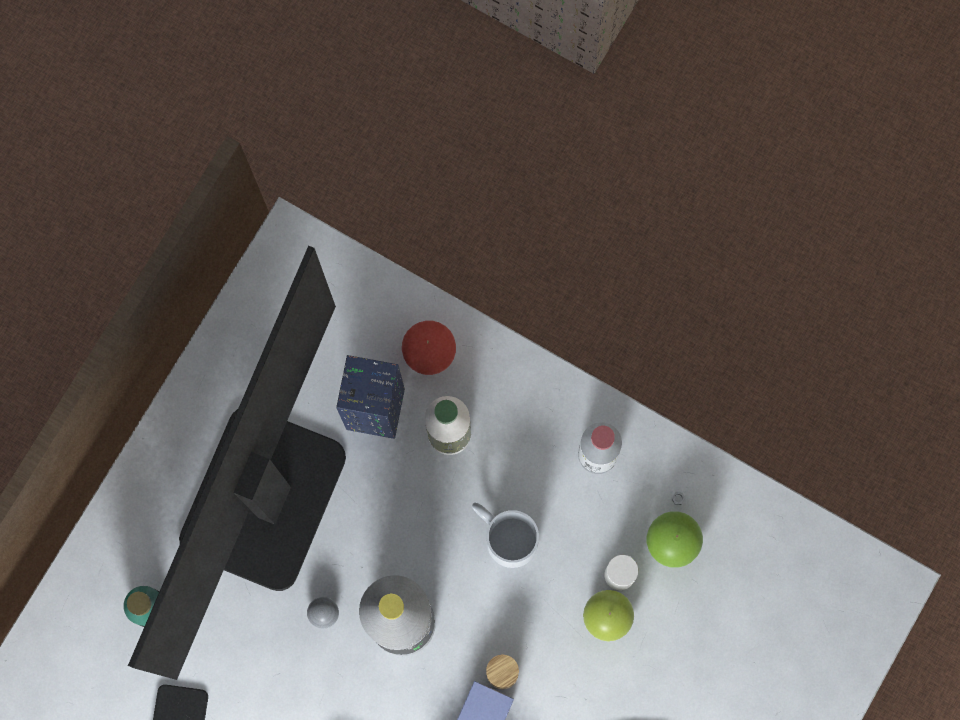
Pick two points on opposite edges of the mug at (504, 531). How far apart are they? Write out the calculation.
True size ≈ 6.6 cm
Endpoints: (487, 538), (533, 521)
Size in the image = √((533 − 487)² + (538 − 521)²) = 49 px
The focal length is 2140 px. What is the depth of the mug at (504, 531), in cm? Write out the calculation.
Depth = focal length × true size ÷ size in the image = 2140 × 6.6 ÷ 49 = 288.2 cm
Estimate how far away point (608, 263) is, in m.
3.69
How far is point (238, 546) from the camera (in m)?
2.89
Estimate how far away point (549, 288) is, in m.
3.69
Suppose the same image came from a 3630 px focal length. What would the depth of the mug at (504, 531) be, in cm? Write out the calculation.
Depth = focal length × true size ÷ size in the image = 3630 × 6.6 ÷ 49 = 488.9 cm
